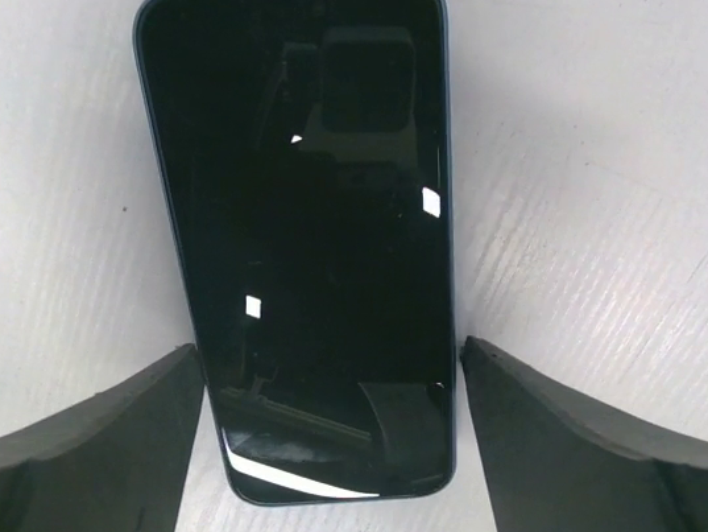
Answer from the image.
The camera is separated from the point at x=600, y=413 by nine centimetres.
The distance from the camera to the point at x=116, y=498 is nine centimetres.
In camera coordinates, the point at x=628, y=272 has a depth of fifteen centimetres.
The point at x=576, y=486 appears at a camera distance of eight centimetres.
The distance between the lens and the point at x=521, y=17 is thirteen centimetres.
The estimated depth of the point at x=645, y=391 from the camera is sixteen centimetres.
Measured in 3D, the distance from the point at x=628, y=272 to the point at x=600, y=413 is seven centimetres.
